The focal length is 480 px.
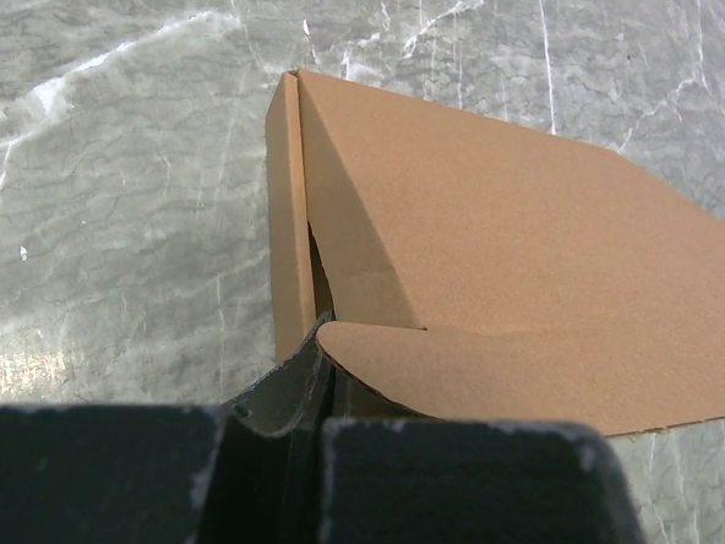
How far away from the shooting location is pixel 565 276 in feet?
0.46

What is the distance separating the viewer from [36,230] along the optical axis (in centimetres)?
15.4

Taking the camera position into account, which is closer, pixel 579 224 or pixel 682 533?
pixel 579 224

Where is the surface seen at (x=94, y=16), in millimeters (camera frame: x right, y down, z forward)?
(-105, -101, 186)

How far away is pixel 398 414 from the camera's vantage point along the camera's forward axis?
0.258 ft

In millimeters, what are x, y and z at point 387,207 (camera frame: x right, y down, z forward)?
(7, -18, 134)

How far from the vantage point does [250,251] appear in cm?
18.6

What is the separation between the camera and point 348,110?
0.17 metres

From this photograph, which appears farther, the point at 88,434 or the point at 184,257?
the point at 184,257

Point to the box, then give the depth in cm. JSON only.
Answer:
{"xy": [522, 279], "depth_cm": 13.0}

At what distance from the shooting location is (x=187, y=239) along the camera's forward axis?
0.18 meters

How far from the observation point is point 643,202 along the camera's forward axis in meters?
0.22

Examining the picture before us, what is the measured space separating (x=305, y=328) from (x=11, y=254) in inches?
3.76

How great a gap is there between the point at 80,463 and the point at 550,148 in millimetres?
234

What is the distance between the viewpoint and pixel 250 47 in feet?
0.71

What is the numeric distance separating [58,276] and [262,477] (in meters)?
0.14

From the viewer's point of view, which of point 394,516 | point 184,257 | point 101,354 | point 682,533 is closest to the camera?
point 394,516
